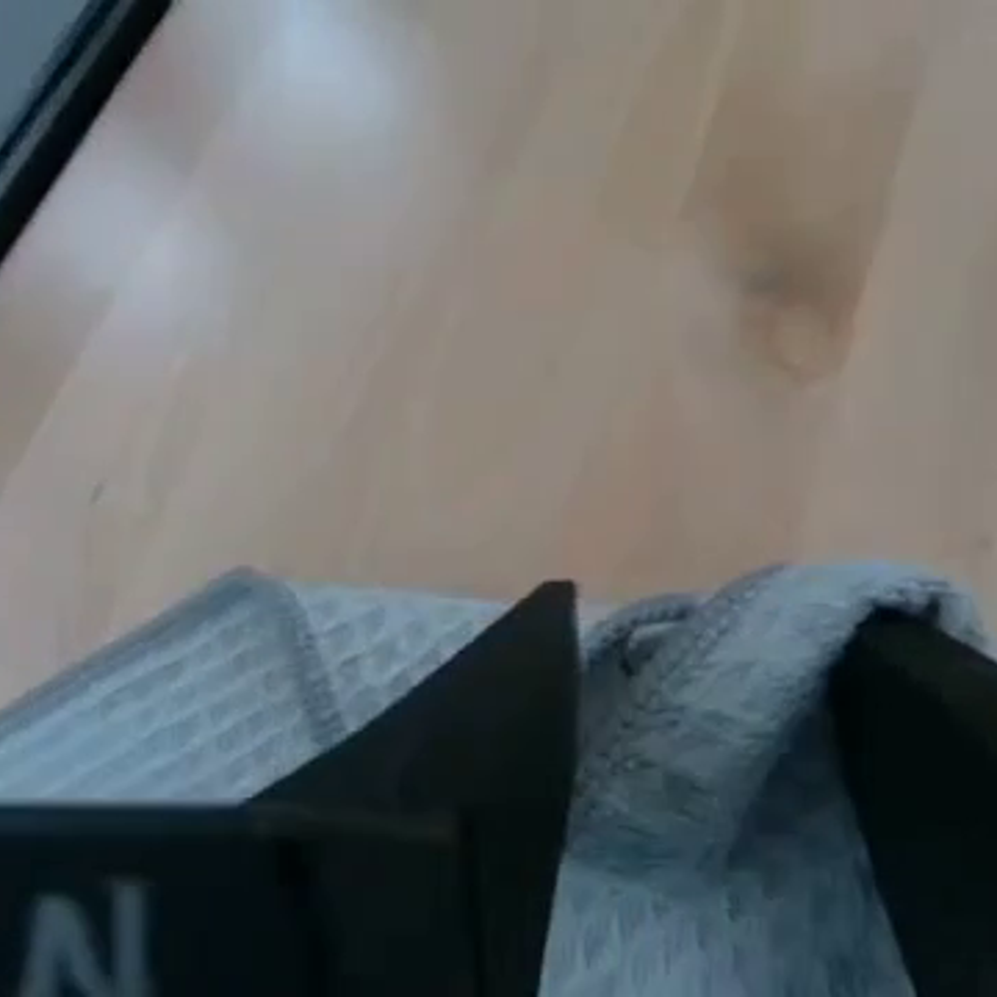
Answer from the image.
**Question:** Operator check: the grey waffle-weave towel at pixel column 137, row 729 left or right of TCP? Tell me briefly.
**Answer:** The grey waffle-weave towel lies to the gripper's left.

**Question:** Robot self-check: advance 0.032 meters in gripper direction; still short of the grey waffle-weave towel?
**Answer:** Yes

**Question:** What's the tool-frame vertical offset between the gripper's line and the grey waffle-weave towel? [meters] Use a full sentence.
**Answer:** In the end effector frame, the vertical misalignment between the approach axis and the grey waffle-weave towel is 0.055 meters down.

